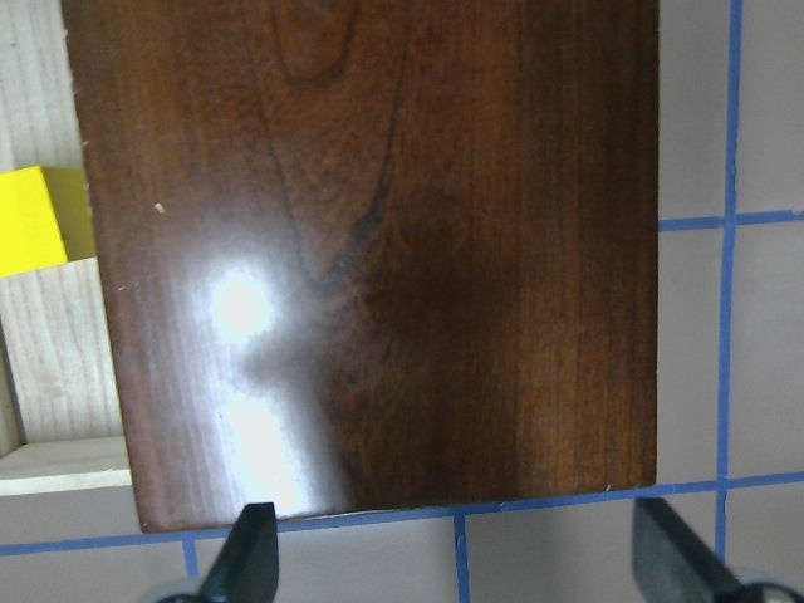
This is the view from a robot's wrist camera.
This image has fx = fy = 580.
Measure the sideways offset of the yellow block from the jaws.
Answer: 19.7 centimeters left.
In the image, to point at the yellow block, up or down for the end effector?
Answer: Up.
